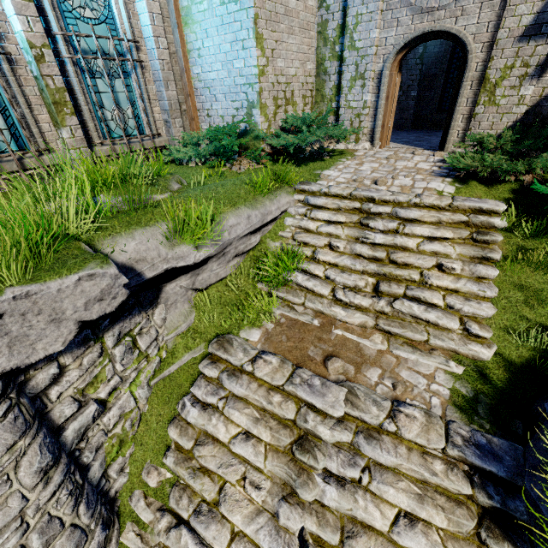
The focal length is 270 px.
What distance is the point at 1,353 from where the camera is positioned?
282 cm

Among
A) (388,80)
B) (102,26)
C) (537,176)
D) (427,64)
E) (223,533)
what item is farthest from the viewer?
(427,64)

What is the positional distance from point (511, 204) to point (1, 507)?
30.0ft

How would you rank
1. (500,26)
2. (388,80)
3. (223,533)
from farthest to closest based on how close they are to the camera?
(388,80), (500,26), (223,533)

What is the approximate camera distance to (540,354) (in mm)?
4293

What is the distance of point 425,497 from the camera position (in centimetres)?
342

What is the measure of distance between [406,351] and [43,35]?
9.54 meters

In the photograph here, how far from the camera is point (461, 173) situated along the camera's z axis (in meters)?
6.66

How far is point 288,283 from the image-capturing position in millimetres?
6031

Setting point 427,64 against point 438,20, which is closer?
point 438,20

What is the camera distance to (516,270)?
4988mm

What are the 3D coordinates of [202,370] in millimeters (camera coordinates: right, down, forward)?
(-1299, 1750, 4977)

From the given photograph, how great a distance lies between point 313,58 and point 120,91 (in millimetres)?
6087

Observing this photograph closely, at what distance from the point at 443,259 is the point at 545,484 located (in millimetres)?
3505

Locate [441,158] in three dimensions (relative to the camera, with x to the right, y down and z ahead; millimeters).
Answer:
(4606, -3169, 7539)

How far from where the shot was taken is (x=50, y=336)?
3.04 m

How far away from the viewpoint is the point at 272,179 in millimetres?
6750

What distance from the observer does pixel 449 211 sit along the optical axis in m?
5.72

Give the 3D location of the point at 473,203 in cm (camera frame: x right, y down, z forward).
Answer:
(404, -143, 553)

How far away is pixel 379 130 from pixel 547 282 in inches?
250

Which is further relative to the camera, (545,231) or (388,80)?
(388,80)

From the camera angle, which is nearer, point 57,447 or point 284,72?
point 57,447

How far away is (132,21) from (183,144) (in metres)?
3.07
